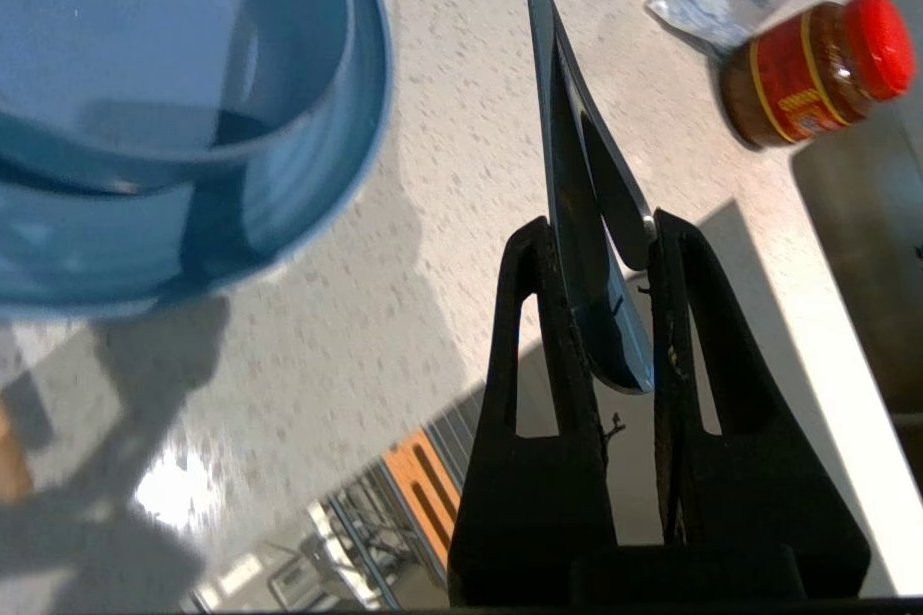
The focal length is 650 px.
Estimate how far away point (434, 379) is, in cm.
24.3
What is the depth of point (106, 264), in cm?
17.7
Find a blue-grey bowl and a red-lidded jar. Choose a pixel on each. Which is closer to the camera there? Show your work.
Blue-grey bowl: at (122, 45), depth: about 20.0 cm
Red-lidded jar: at (817, 65), depth: about 40.2 cm
Comparison: 20.0 < 40.2
Answer: blue-grey bowl
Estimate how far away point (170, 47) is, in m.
0.21
